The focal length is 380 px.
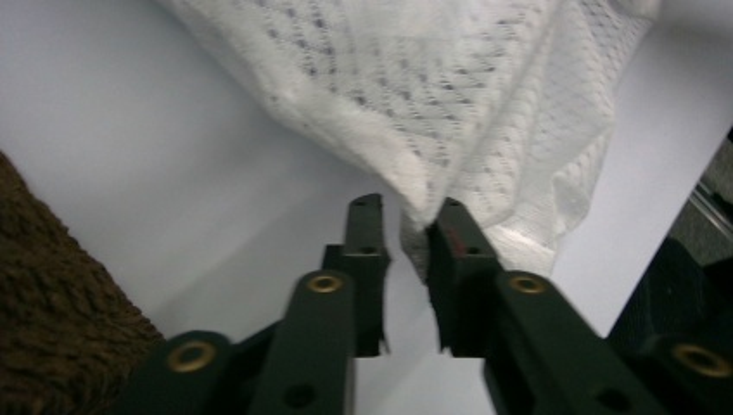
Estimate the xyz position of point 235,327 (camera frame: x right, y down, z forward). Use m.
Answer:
(-0.048, 0.044, 0.139)

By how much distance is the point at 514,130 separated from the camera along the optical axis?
135 millimetres

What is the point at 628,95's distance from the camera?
0.743 feet

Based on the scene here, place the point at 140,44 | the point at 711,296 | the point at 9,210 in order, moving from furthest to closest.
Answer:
the point at 711,296
the point at 140,44
the point at 9,210

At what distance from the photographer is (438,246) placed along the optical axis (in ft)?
0.285

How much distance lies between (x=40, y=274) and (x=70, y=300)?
11 mm

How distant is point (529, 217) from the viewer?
5.90 inches

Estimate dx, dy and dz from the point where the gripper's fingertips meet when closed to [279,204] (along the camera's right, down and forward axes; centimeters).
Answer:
(-4.5, -0.9, 4.0)

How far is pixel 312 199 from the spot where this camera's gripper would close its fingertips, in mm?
56

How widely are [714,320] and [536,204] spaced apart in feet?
0.825

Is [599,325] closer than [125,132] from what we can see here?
No

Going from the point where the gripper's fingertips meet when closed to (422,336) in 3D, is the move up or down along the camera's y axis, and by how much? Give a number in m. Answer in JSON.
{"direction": "down", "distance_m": 0.046}

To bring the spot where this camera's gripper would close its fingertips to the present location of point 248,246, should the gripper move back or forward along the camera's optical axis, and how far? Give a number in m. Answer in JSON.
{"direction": "forward", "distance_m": 0.033}

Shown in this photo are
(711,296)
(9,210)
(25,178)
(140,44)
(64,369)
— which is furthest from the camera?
(711,296)

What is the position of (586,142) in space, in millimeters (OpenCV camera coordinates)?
(95, -28, 161)

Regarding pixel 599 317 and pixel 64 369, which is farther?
pixel 599 317

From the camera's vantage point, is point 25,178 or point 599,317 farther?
point 599,317

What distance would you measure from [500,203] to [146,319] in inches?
5.05

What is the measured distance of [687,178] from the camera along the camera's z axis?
0.219 meters

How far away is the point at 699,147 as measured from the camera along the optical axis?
22.9 centimetres

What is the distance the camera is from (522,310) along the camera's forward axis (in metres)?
0.062

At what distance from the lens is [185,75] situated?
0.517ft

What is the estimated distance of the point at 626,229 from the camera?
0.648 feet

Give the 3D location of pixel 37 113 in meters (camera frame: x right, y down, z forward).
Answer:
(-0.123, -0.035, 0.139)

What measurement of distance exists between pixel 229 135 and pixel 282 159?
0.024 m

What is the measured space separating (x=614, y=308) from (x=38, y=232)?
0.762 feet

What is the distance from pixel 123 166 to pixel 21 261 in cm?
6.5
